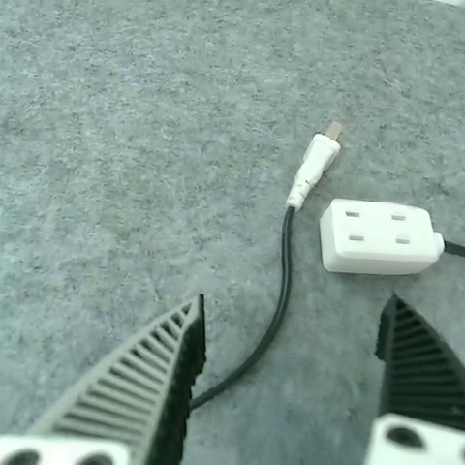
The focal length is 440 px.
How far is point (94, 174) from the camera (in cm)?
19.6
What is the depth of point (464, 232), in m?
0.21
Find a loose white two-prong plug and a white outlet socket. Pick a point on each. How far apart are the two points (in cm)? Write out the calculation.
Loose white two-prong plug: pixel (318, 157), depth ≈ 20.6 cm
White outlet socket: pixel (378, 235), depth ≈ 18.1 cm
Difference across the image ≈ 4.2 cm
Depth difference = 20.6 - 18.1 = 2.5 cm
Distance = sqrt(difference across the image^2 + depth difference^2) = sqrt(4.2^2 + 2.5^2) = 4.9 cm
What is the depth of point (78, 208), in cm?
18.8
